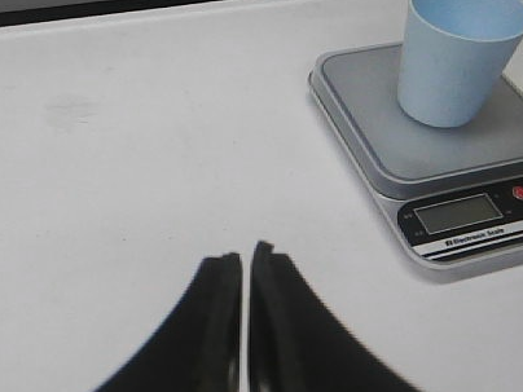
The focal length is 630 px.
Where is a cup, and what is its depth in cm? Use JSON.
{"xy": [466, 26], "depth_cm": 44.3}
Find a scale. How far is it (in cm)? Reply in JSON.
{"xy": [480, 190], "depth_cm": 42.8}
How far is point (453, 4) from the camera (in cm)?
43.8
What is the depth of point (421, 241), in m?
0.40
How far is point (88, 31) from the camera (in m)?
0.58
